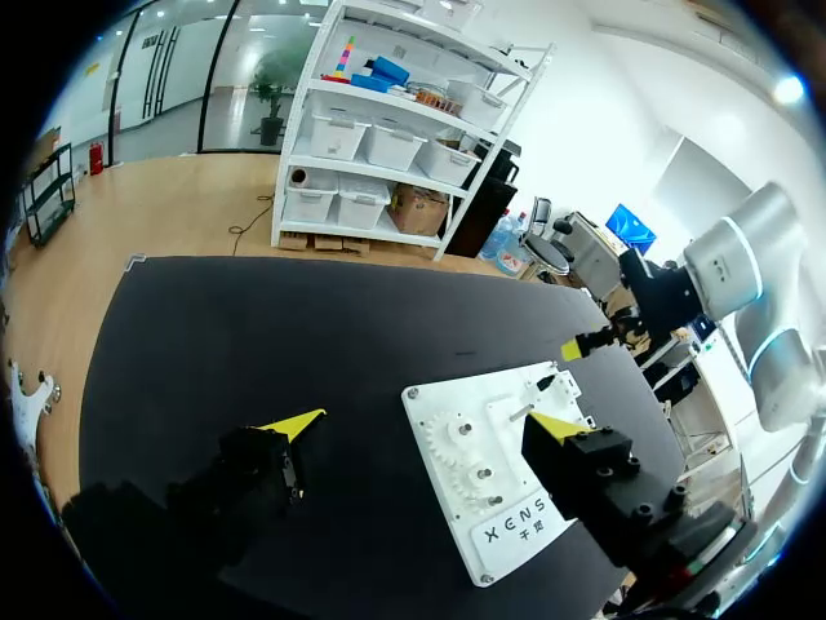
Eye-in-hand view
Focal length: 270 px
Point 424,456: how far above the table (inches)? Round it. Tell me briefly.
Relative to the table, the height of point 424,456 is 0 in.
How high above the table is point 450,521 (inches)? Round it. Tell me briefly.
Relative to the table, the height of point 450,521 is 0 in.
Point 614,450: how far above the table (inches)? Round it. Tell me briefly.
Point 614,450 is 9 in above the table.
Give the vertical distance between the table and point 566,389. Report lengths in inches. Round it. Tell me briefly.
Point 566,389 is 1 in above the table.
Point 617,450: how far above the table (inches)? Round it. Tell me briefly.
Relative to the table, the height of point 617,450 is 9 in.
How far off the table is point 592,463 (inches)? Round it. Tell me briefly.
Measured up from the table, point 592,463 is at 9 in.
